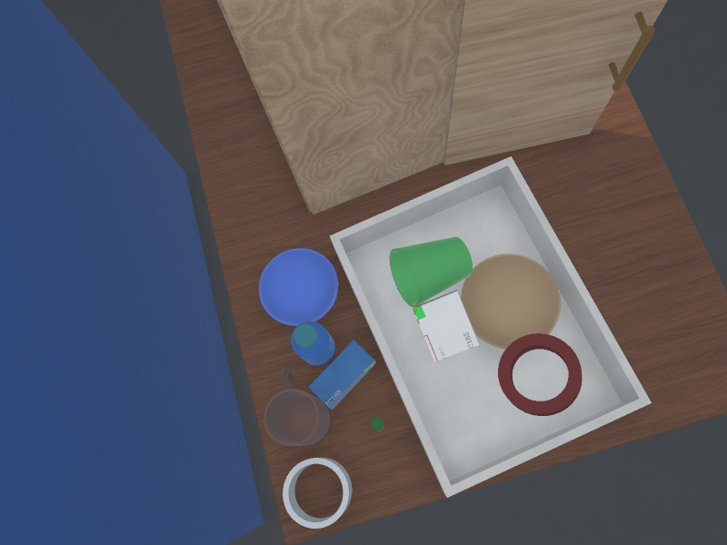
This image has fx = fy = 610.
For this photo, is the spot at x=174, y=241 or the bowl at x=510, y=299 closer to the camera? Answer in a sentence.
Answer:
Checking the spot at x=174, y=241 against the bowl at x=510, y=299, the one with less depth is the bowl at x=510, y=299.
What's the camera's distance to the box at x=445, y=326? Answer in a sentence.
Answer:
Looking through the camera, the box at x=445, y=326 is about 85.6 centimetres away.
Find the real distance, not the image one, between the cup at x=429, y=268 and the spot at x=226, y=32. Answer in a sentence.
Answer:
The estimated distance from the spot at x=226, y=32 to the cup at x=429, y=268 is 61.0 centimetres.
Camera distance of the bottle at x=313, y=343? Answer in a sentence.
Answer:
The distance between the camera and the bottle at x=313, y=343 comes out to 81.7 centimetres.
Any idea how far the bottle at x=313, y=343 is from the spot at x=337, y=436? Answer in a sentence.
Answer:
distance from the bottle at x=313, y=343 to the spot at x=337, y=436 is roughly 17.1 centimetres
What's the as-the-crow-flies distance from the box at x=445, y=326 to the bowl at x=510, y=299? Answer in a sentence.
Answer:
The distance from the box at x=445, y=326 to the bowl at x=510, y=299 is 13.4 centimetres.
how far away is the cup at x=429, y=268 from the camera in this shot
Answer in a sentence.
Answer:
From the viewpoint of this photo, the cup at x=429, y=268 is 83.9 centimetres away.
